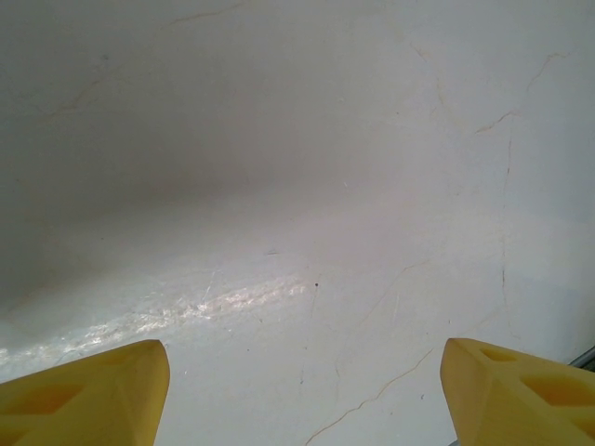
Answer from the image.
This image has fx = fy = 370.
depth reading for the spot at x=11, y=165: 3.9 inches
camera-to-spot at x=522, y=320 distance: 11.1 inches
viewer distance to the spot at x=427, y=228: 7.8 inches
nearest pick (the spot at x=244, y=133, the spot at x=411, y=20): the spot at x=244, y=133
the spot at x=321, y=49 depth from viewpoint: 5.7 inches
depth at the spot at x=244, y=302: 5.8 inches
